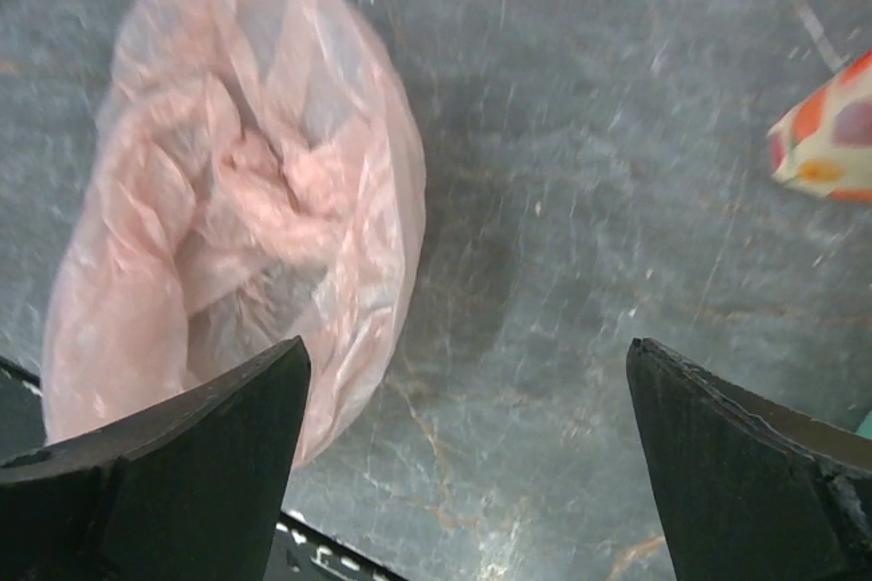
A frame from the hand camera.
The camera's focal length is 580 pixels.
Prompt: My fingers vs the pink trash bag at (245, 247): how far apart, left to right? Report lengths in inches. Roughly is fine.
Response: Left: 5 inches.

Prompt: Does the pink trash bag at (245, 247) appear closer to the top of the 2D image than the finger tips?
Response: Yes.

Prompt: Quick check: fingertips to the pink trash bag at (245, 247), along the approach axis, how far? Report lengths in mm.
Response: ~146 millimetres.

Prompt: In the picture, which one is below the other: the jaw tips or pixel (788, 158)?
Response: The jaw tips.

